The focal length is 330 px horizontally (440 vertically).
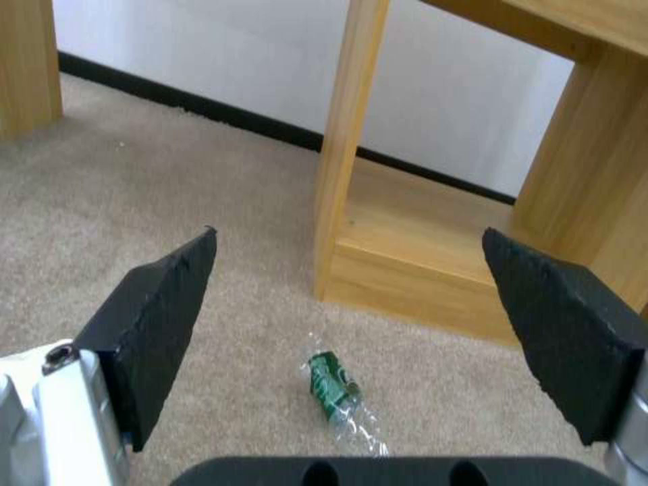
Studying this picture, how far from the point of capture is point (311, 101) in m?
1.080

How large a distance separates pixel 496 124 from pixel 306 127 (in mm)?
647

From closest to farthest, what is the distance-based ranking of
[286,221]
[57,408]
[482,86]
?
[57,408] < [286,221] < [482,86]

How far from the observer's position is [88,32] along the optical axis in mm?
987

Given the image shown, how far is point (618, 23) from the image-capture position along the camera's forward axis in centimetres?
36.7

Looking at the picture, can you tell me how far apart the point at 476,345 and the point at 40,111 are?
40.75 inches

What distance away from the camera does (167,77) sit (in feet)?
3.413

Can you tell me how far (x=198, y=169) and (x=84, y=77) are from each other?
20.70 inches

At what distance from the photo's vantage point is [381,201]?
716 mm

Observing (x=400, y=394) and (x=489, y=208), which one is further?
(x=489, y=208)

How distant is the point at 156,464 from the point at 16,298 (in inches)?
10.72

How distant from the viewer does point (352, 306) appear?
0.593m

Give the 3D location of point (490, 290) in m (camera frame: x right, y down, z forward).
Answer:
(0.294, 0.065, 0.583)

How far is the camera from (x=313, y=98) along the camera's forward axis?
1077 mm

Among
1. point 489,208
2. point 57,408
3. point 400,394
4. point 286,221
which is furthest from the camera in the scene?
point 489,208

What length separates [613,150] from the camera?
672 mm

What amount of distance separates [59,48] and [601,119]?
4.839 ft

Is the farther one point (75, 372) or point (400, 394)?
point (400, 394)

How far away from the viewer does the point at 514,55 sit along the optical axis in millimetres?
1040

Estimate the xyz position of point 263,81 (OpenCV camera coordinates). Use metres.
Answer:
(-0.201, -0.389, 1.052)

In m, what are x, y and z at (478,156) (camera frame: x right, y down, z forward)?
(0.537, -0.226, 1.151)

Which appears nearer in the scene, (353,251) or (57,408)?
(57,408)

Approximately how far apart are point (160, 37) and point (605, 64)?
1.183m
